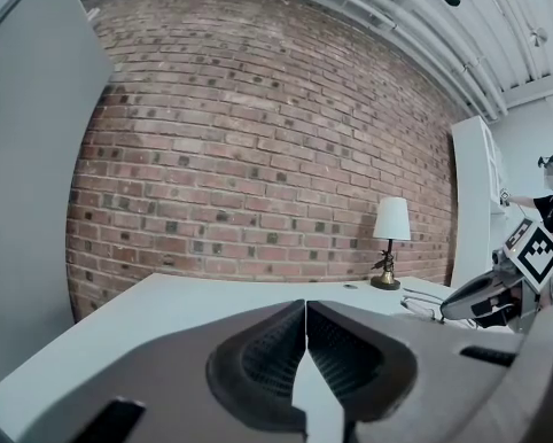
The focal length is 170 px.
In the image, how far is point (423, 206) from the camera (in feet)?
2.732

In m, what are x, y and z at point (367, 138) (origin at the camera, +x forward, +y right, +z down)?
(0.731, 0.443, -0.418)

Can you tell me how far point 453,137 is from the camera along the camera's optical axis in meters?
0.858

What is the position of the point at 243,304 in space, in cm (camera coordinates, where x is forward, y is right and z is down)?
(43.4, -9.0, 21.8)

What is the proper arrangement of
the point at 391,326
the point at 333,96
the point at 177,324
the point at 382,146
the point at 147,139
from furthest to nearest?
the point at 382,146 > the point at 333,96 > the point at 147,139 > the point at 177,324 > the point at 391,326

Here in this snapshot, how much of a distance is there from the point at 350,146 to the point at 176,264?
0.861 metres

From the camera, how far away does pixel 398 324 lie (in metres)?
0.063

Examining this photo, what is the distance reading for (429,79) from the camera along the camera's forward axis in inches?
35.81

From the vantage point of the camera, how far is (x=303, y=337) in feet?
0.326

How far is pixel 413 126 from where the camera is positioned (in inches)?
32.21

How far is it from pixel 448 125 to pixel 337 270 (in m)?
1.612

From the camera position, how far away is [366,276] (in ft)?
2.410

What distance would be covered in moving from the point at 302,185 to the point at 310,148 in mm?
163

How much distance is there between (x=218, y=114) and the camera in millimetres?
588

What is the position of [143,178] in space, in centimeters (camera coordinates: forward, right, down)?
(54.0, -47.2, -14.7)

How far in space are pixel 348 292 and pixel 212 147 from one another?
0.717 m

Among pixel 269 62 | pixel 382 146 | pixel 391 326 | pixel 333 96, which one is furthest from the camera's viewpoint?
pixel 382 146

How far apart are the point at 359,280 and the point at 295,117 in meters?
0.783

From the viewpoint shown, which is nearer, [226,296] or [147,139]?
[226,296]

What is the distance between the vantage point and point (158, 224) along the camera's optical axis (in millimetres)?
555

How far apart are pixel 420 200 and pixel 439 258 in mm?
492

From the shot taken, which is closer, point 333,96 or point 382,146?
point 333,96

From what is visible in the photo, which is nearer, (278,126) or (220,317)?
(220,317)
